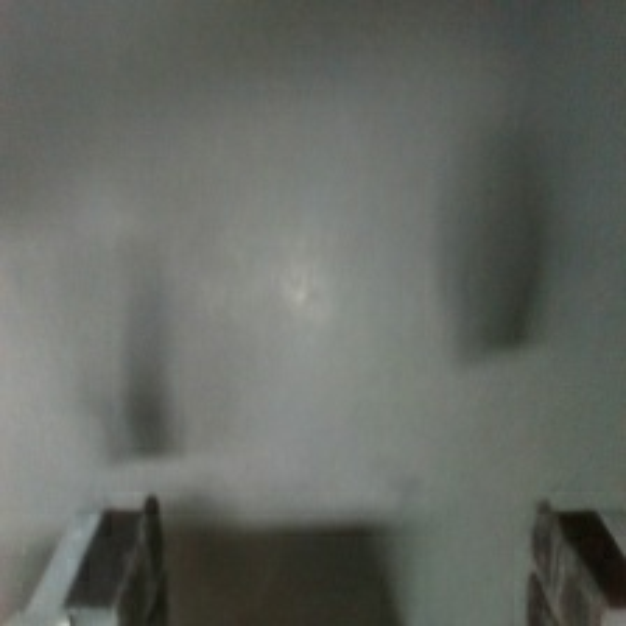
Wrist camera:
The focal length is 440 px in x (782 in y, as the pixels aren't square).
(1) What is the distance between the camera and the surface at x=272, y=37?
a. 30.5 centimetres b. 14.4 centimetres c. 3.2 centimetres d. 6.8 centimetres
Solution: d
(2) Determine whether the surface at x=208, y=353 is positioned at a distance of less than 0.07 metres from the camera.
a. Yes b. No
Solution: b
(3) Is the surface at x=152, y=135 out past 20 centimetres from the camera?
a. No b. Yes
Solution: a
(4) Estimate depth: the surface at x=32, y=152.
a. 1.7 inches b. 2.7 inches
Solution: b
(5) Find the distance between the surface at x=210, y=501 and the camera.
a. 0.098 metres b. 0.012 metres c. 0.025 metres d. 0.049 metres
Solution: a
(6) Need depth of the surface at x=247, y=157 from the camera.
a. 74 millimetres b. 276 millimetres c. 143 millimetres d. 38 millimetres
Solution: a
